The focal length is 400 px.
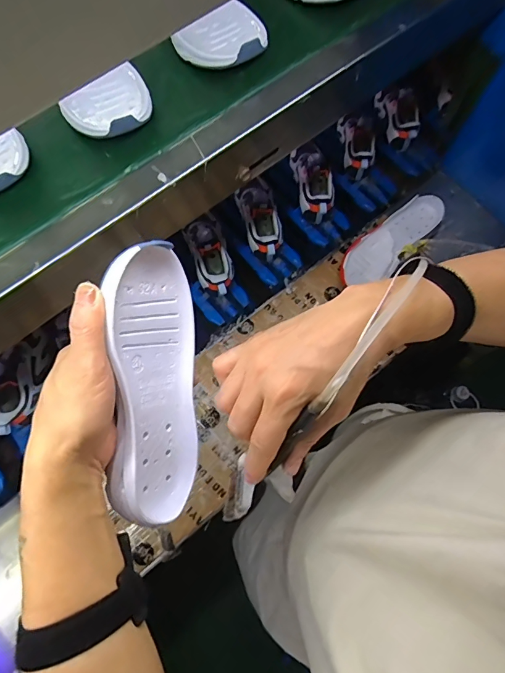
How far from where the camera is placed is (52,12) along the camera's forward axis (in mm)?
416

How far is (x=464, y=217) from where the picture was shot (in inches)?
28.95

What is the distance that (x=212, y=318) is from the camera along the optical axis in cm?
77.6

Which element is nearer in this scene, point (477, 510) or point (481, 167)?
point (477, 510)

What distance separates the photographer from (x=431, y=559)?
0.23 metres

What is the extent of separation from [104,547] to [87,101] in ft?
1.38

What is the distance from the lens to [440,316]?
298mm

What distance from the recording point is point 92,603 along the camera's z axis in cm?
25.3

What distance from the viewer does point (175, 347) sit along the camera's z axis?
1.156ft

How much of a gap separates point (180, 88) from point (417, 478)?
0.45 metres

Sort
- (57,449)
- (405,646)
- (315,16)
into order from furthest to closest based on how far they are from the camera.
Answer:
(315,16), (57,449), (405,646)

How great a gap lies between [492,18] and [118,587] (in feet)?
2.51

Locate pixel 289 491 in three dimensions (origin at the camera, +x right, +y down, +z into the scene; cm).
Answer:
(5.5, 23.1, 60.1)

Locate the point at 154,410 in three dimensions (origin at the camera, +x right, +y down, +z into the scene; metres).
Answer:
(-0.081, 0.062, 0.335)

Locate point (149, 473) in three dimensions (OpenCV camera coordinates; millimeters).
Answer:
(-86, 115, 337)

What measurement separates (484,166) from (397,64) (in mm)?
300

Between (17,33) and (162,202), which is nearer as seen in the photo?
(17,33)

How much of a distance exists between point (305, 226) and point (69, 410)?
0.67m

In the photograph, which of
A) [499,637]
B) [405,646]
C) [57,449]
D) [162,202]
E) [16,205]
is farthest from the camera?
[162,202]

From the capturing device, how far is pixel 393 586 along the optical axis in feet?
0.82

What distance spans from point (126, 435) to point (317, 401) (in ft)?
0.49

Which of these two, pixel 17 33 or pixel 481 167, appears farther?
pixel 481 167

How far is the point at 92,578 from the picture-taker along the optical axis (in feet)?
0.85
